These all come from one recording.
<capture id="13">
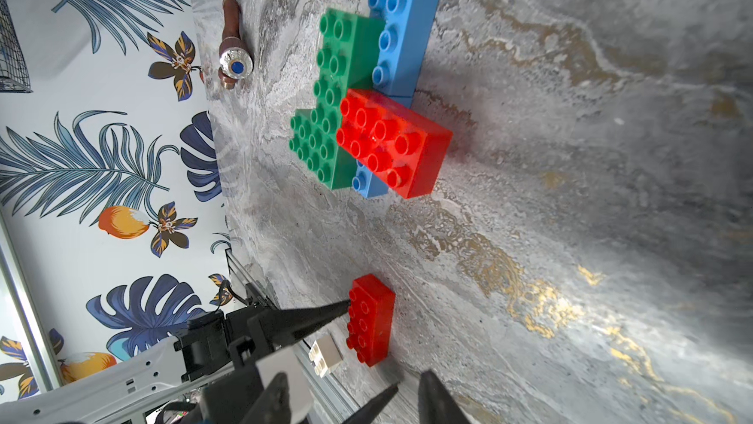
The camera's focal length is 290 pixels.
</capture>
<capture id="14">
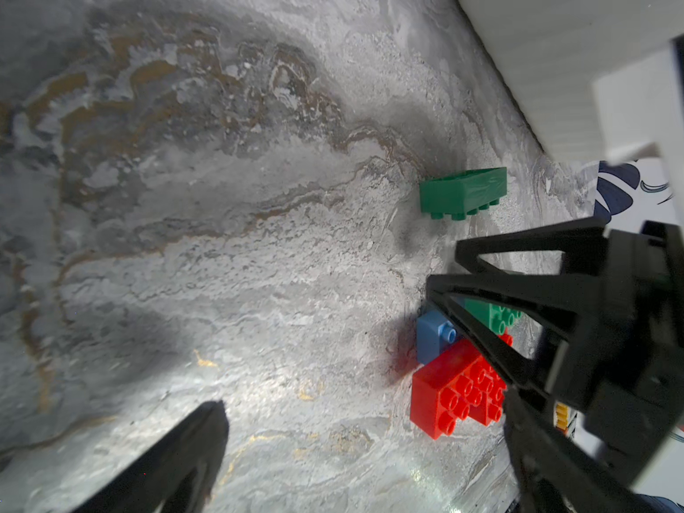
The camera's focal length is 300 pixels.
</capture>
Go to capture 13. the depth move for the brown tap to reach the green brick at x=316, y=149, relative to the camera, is closer
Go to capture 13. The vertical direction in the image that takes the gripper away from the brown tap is down.
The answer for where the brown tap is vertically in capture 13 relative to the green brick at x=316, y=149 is up.
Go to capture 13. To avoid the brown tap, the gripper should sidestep right.
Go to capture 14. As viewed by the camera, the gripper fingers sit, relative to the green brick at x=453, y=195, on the left.
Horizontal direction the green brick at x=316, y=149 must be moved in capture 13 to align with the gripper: right.
